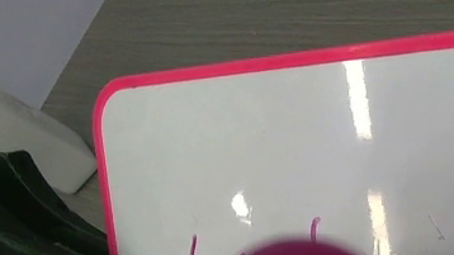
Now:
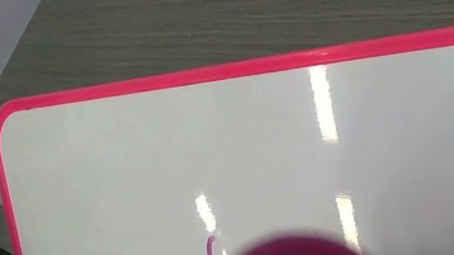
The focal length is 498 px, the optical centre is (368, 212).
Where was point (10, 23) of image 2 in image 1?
[76, 19]
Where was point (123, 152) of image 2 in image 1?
[231, 131]
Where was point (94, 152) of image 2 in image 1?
[200, 131]
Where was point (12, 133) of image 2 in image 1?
[116, 111]
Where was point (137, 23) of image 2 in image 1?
[202, 21]
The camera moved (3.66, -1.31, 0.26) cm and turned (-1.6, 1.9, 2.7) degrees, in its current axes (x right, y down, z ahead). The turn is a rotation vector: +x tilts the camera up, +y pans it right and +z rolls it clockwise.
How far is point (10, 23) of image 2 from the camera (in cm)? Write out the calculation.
Same point in image 1: (76, 19)
Lens distortion: too large to triangulate
Depth by eye ≈ 62.7 cm
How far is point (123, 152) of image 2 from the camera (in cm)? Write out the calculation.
Same point in image 1: (231, 131)
Lens distortion: small
Corrected for the turn = (231, 131) rotated by (1.6, -1.9, -2.7) degrees = (208, 123)
Parallax in x = 208 − 123 = 85 px
Pixels from centre = 208 − 368 = -160 px
Depth = (focal length × move right − pixels from centre × move ahead) / parallax = (498 × 3.66 − (-160) × 0.26) / 85 = (1822.68 − (-41.6)) / 85 = 1864.28 / 85 = 21.9 cm
